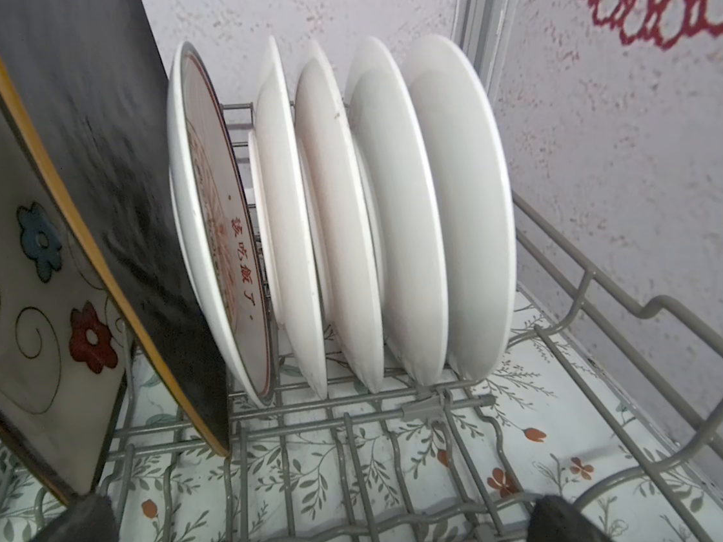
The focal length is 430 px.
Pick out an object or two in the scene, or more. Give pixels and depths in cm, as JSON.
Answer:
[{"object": "round white plates", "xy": [413, 199], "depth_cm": 16.7}, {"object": "black square plate", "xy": [98, 131], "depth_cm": 15.4}]

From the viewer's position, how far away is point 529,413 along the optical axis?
26.7 cm

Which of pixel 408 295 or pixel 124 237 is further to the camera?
pixel 408 295

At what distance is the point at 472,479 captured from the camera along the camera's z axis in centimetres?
23.2

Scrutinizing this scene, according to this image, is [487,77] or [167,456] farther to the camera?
[487,77]

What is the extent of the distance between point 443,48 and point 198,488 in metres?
0.232

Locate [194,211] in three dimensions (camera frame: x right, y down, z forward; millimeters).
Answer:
(-59, -19, 146)

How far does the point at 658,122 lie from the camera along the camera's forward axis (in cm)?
31.2

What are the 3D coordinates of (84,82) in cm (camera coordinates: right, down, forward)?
(-10.3, -6.5, 15.1)

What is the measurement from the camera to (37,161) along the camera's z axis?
0.111 meters

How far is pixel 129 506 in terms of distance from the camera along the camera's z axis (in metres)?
0.202

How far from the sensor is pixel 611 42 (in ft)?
1.114

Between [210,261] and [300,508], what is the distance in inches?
5.11

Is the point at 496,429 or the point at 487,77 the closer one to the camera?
the point at 496,429

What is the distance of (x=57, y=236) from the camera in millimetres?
217

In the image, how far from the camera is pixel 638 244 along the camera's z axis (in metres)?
0.337

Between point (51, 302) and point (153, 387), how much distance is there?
3.22 inches

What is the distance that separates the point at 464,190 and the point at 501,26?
0.344 meters
